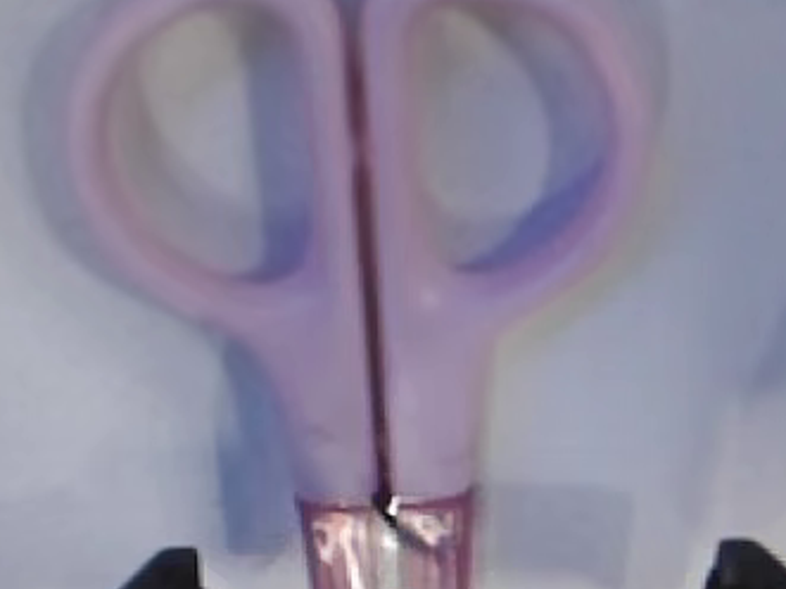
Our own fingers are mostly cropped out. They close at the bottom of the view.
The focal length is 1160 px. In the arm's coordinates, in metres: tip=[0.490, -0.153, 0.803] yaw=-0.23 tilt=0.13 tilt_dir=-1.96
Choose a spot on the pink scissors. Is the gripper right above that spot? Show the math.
Pink scissors: at (381, 523)
Going straight down, the gripper lands at: (449, 540)
Gap right in the image ~ -0.007 m
Gap up in the image ~ 0.002 m
Image right, in the arm's axes = (cos(yaw), sin(yaw)) = (cos(-0.23), sin(-0.23)) = (0.974, -0.228)
Image up, in the arm's axes = (-sin(yaw), cos(yaw)) = (0.228, 0.974)
Move = gap right * image right + gap up * image up = -0.007 * (0.974, -0.228) + 0.002 * (0.228, 0.974) = (-0.006, 0.004) m
Goal = tip + move = (0.490, -0.153) + (-0.006, 0.004) = (0.484, -0.149) m
Distance to move = sqrt((-0.006)**2 + 0.004**2) = 0.007 m
Lined up (within 0.02 m)? 0.007 < 0.02, so yes
